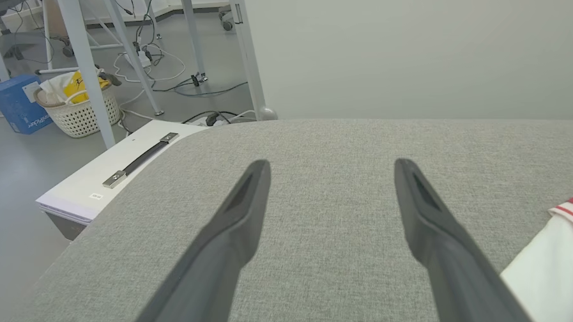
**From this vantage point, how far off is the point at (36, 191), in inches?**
39.9 inches.

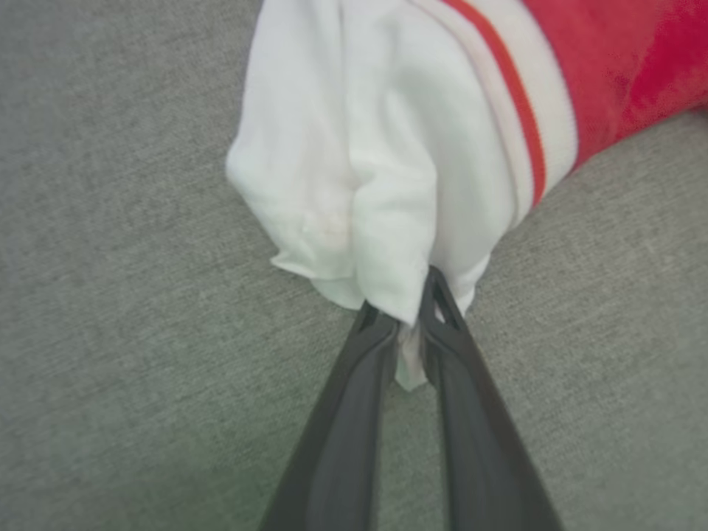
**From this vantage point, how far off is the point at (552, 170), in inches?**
3.4 inches.

